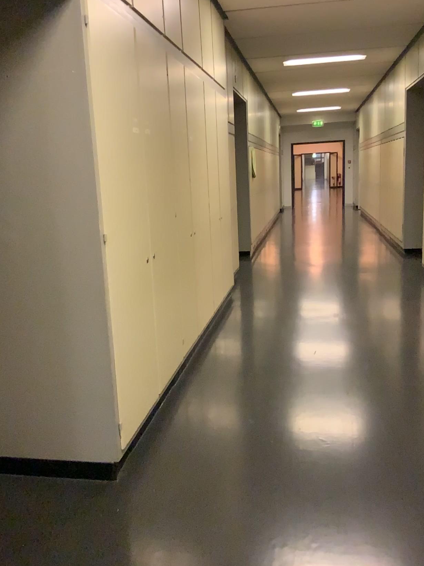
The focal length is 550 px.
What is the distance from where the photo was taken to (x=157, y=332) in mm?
3214

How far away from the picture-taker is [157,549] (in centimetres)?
212

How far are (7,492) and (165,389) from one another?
4.11ft

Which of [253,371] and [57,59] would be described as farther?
[253,371]

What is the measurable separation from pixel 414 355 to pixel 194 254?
5.84ft

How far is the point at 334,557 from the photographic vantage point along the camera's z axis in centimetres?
203

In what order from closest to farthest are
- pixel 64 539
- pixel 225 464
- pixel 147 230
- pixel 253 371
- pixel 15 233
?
pixel 64 539 < pixel 15 233 < pixel 225 464 < pixel 147 230 < pixel 253 371

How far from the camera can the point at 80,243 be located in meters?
2.39

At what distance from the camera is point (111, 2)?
2400mm

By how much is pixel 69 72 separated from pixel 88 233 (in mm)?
666

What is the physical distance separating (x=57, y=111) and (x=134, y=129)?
1.89 ft

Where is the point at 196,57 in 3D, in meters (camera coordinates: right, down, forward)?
(-0.12, -1.84, 4.45)

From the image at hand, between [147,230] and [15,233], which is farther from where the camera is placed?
[147,230]

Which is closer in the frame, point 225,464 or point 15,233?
point 15,233

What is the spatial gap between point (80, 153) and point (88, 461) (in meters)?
1.41

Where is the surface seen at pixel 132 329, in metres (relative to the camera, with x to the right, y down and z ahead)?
(-0.40, 0.23, 2.75)

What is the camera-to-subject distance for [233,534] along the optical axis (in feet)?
7.15

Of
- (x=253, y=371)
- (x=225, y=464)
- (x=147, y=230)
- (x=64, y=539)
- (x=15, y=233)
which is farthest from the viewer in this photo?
(x=253, y=371)

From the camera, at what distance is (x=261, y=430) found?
3023mm

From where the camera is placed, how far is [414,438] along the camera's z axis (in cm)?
286

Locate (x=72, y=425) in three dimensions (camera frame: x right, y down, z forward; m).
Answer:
(-0.65, 0.66, 2.57)

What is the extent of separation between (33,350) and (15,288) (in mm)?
296

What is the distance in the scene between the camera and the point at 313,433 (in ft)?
9.71
